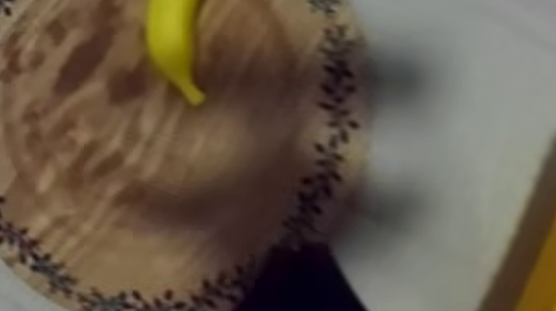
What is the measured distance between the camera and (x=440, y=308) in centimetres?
38.4

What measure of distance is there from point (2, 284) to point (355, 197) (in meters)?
0.264

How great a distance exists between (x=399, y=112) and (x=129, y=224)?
19.8 centimetres

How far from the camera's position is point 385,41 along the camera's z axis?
0.395 meters

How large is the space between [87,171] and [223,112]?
4.10 inches

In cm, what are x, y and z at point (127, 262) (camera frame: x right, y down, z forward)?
(-10.2, 7.3, 38.9)

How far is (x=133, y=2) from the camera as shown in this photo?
404mm

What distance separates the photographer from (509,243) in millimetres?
384

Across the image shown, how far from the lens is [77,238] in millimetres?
393

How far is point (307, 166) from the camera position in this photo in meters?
0.382

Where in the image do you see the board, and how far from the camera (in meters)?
(66, 176), 0.398 meters

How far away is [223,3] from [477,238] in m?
0.237

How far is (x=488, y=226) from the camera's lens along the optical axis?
386mm

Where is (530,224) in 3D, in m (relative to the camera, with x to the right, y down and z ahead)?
(0.175, 0.050, 0.384)

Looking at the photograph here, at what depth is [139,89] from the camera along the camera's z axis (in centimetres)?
39.9
